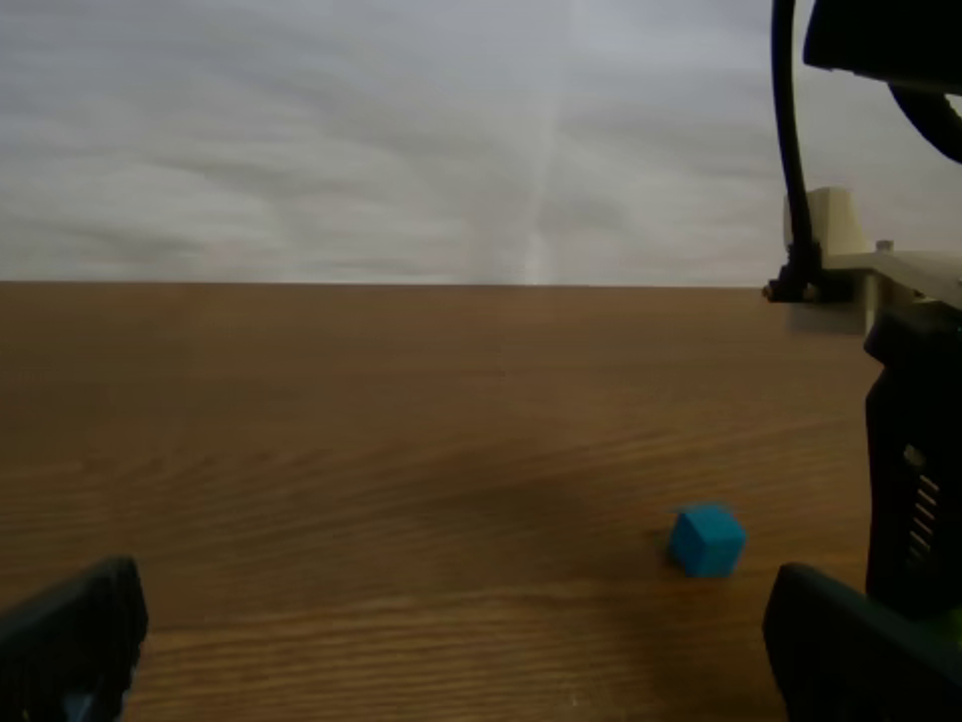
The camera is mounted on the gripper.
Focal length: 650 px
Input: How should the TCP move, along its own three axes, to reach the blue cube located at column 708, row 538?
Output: 4.9 inches to the right; 6.3 inches down; 7.9 inches forward
